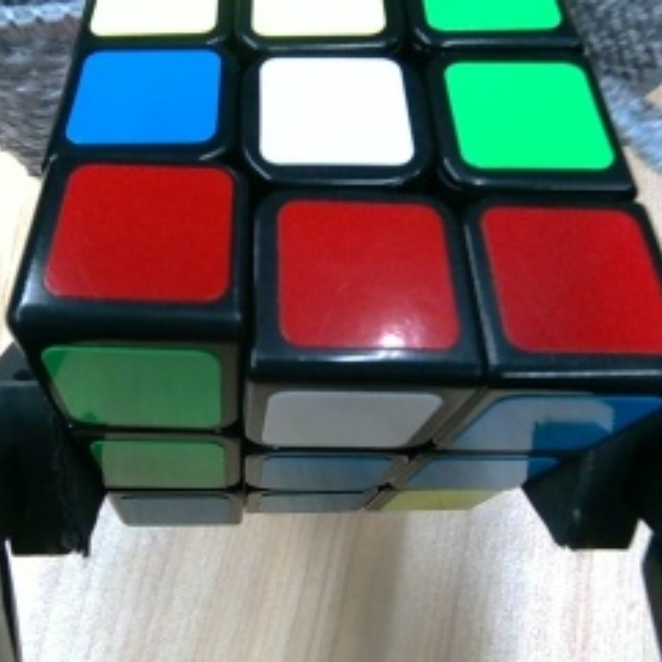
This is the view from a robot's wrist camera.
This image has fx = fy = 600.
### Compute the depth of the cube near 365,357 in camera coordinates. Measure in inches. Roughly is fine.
Maybe 2 inches.

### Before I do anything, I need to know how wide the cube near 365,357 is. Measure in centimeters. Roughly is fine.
roughly 2 centimeters

